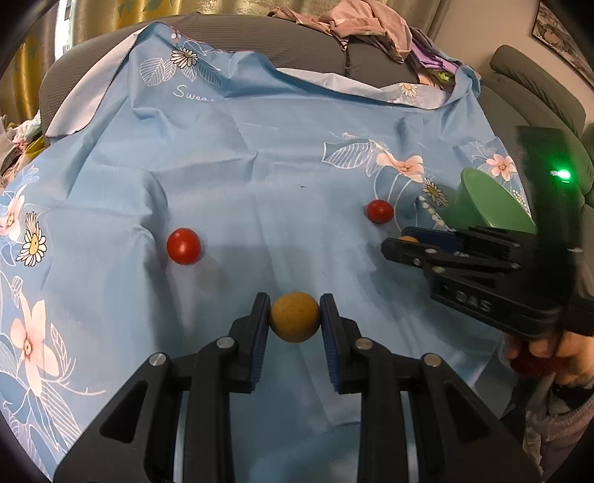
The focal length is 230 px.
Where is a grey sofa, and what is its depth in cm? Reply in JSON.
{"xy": [304, 48], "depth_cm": 38.3}
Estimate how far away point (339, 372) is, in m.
0.07
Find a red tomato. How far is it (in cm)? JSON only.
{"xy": [184, 250], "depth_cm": 15.1}
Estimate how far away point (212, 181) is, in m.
0.20
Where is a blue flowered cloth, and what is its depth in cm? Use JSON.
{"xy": [259, 156], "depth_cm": 21.8}
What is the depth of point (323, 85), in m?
0.43
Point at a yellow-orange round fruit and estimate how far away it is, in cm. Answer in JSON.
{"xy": [294, 322], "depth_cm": 10.1}
